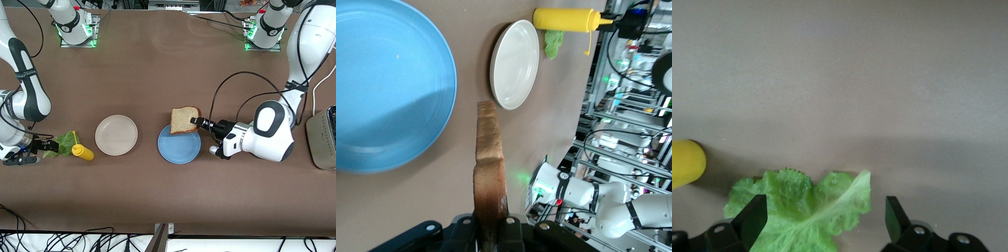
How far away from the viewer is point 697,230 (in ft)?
0.74

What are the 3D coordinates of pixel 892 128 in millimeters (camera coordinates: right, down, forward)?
(53, 2, 211)

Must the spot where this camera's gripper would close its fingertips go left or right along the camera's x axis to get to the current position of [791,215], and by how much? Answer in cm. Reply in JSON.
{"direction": "left", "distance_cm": 3.9}

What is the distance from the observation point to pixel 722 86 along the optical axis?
214mm

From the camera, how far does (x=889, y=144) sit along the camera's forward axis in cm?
21.2

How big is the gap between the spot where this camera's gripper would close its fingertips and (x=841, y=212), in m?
0.03

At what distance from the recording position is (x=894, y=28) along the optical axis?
0.20 m

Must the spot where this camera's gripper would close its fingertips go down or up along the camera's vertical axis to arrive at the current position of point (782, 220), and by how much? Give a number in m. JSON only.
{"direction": "down", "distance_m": 0.032}

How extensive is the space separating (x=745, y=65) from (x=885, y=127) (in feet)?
0.53

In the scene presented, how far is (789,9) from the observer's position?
0.21 metres

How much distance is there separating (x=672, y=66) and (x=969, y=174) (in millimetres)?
335

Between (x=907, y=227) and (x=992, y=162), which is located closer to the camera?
(x=907, y=227)

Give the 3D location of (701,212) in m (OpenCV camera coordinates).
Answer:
(-0.155, 0.094, 0.223)

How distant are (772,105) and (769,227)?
126 mm

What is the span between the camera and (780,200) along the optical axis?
0.20 metres

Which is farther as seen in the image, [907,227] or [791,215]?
[791,215]

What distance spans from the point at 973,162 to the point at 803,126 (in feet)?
0.60

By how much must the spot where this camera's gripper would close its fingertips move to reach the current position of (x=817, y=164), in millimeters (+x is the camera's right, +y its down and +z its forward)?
(-15, -20, 53)

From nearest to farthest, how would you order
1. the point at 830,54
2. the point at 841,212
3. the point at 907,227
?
the point at 907,227 → the point at 841,212 → the point at 830,54

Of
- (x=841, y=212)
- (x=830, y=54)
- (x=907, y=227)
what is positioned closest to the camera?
(x=907, y=227)

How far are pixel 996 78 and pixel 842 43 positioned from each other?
16.1cm

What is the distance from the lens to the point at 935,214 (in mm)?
215

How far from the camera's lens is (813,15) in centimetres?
20.7

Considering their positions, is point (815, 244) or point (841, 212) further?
point (815, 244)

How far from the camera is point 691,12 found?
21.1 cm

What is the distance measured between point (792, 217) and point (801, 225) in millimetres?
12

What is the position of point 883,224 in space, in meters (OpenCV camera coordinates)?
(0.045, 0.105, 0.218)
